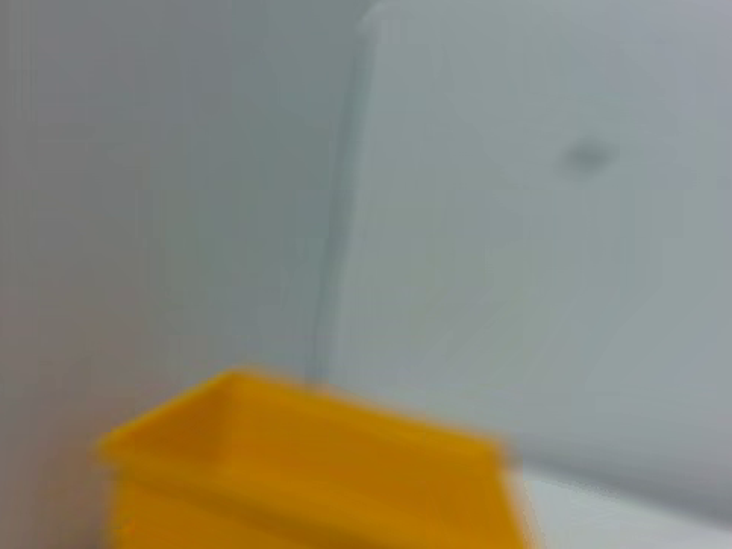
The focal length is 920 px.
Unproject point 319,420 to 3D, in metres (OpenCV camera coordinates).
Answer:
(-0.029, 0.091, 0.572)

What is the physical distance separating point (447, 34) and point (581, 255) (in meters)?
0.211

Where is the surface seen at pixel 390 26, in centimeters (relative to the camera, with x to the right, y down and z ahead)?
(2.0, -20.4, 75.9)

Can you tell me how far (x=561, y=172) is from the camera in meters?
0.756

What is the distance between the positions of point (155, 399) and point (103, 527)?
85mm

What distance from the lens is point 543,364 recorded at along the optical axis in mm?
797

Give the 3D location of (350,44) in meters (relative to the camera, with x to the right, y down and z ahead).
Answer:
(-0.012, -0.187, 0.750)

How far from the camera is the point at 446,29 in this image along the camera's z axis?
75.0 cm

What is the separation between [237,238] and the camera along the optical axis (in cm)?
65.9

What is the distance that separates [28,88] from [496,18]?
41.4 cm

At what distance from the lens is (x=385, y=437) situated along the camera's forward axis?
557mm

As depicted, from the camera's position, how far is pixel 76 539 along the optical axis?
56.3 cm

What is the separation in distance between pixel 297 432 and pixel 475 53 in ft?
1.152

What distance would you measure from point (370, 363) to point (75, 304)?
366 mm

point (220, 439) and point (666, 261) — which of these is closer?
point (220, 439)

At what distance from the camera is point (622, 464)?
80.1cm

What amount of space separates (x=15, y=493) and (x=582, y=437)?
482 mm

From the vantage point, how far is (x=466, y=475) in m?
0.542

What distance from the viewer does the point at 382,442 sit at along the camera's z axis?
0.558 metres

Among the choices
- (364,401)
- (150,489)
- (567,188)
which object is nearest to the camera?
(150,489)

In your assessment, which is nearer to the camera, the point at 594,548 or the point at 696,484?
the point at 594,548

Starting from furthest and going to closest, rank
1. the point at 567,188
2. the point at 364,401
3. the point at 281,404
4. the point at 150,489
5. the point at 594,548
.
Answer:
the point at 364,401
the point at 567,188
the point at 594,548
the point at 281,404
the point at 150,489

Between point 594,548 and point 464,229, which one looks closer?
point 594,548
